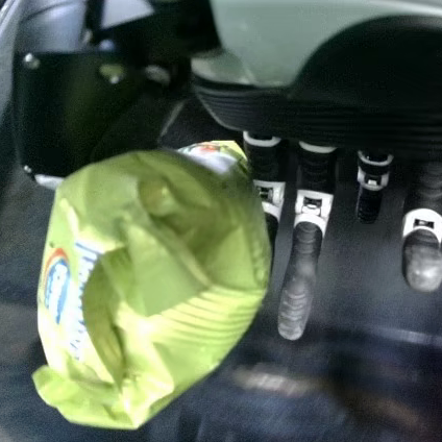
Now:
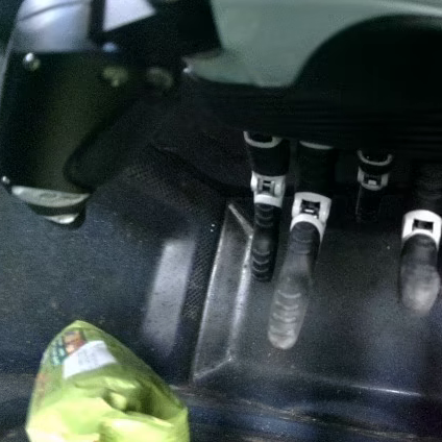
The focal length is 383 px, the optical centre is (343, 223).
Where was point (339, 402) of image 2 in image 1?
[352, 342]
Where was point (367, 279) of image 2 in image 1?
[381, 230]
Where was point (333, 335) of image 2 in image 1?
[348, 280]
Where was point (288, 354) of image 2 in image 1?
hidden
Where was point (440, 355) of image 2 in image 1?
out of view
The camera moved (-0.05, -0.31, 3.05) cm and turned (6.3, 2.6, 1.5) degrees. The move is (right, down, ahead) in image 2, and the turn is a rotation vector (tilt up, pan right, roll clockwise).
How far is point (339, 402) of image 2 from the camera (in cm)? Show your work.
In image 1: (352, 342)
Lens distortion: too large to triangulate
Estimated depth ≈ 29.4 cm
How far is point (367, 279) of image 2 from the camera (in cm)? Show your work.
In image 1: (381, 230)
Lens distortion: small
Without the rotation = (381, 230) rotated by (-6.3, -2.6, -1.5) degrees = (364, 272)
Parallax in y = 272 - 279 = -7 px, too small to triangulate
Estimated depth ≈ 33.2 cm
